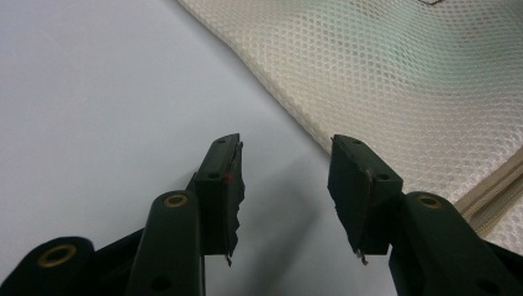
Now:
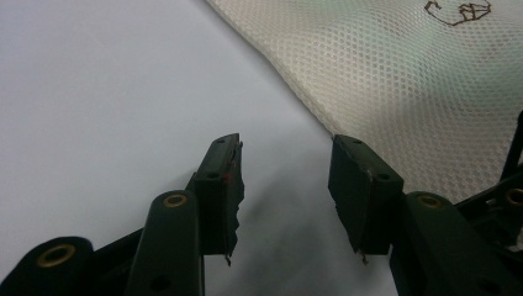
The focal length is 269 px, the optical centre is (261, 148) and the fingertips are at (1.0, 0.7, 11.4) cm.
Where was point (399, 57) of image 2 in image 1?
[373, 41]
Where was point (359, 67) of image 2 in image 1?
[331, 54]
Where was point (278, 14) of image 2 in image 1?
[244, 3]
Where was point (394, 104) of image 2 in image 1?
[369, 91]
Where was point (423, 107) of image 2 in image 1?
[401, 94]
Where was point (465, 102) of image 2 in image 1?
[445, 86]
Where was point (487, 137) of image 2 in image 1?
[467, 123]
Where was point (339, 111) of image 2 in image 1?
[310, 103]
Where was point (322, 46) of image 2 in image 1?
[290, 34]
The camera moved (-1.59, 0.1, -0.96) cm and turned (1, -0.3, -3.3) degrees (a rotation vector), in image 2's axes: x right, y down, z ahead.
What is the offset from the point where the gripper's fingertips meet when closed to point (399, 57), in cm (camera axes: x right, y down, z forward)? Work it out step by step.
Same point in image 1: (373, 41)
Lens distortion: small
Without the rotation = (373, 41) rotated by (-1, 0.3, 3.3) degrees = (380, 53)
Parallax in x = 380 - 399 = -19 px
Pixels from centre = 380 - 261 = 119 px
Depth = (focal length * move right - pixels from centre * move ahead) / parallax = (269 * (-1.59) - 119 * (-0.96)) / (-19) = (-427.71 - (-114.24)) / (-19) = -313.47 / (-19) = 16.5 cm
Right of the camera = (x - centre x) * depth / focal length = (399 - 261) * 16.5 / 269 = 8.5 cm
Down from the camera = (y - centre y) * depth / focal length = (57 - 148) * 16.5 / 269 = -5.6 cm
From the fingertips = (right, down, depth) - fingertips = (8.5, -5.6, 16.5) - (1.0, 0.7, 11.4) = (7.5, -6.3, 5.1) cm
Between the fingers? no
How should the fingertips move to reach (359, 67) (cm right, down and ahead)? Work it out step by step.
Same point in image 1: (331, 54)
Lens distortion: small
Without the rotation = (331, 54) rotated by (-1, 0.3, 3.3) degrees = (337, 63)
Parallax in x = 337 - 359 = -22 px
Pixels from centre = 337 - 261 = 76 px
Depth = (focal length * move right - pixels from centre * move ahead) / parallax = (269 * (-1.59) - 76 * (-0.96)) / (-22) = (-427.71 - (-72.96)) / (-22) = -354.75 / (-22) = 16.1 cm
Right of the camera = (x - centre x) * depth / focal length = (359 - 261) * 16.1 / 269 = 5.9 cm
Down from the camera = (y - centre y) * depth / focal length = (67 - 148) * 16.1 / 269 = -4.8 cm
From the fingertips = (right, down, depth) - fingertips = (5.9, -4.8, 16.1) - (1.0, 0.7, 11.4) = (4.9, -5.5, 4.7) cm
Between the fingers? no
